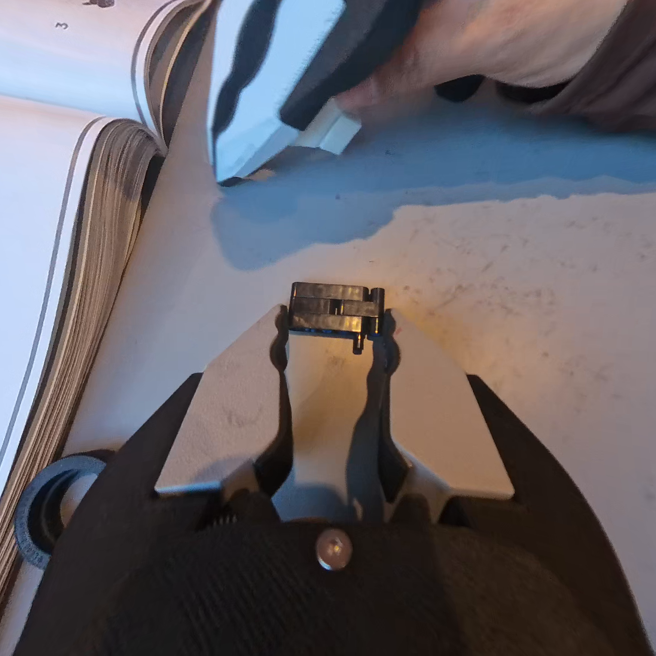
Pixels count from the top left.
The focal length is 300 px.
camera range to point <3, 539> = 120 millimetres
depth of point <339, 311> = 149 millimetres
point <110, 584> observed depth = 48 millimetres
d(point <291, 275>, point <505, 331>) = 114 millimetres
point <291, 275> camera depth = 161 millimetres
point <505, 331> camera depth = 151 millimetres
